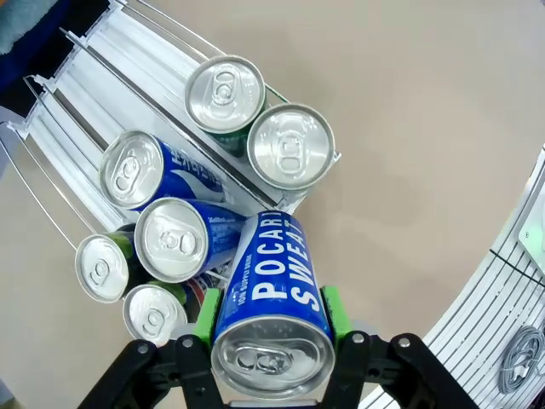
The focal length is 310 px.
The spot at (366, 123) appears at a camera distance of thirty-two centimetres.
The scene depth at the spot at (308, 330) is ten centimetres.
Between the spot at (249, 394) and the spot at (463, 32), the lens is nearest to the spot at (249, 394).
The estimated depth of the spot at (361, 194) from the camera is thirty-two centimetres.
As the crow flies, the spot at (366, 123) to the spot at (279, 284) is twenty-five centimetres.
A string stretched from the spot at (308, 330) to the spot at (183, 294) would measure thirteen centimetres.
Measured from the camera, the closer of the spot at (279, 284) and the spot at (183, 294) is the spot at (279, 284).
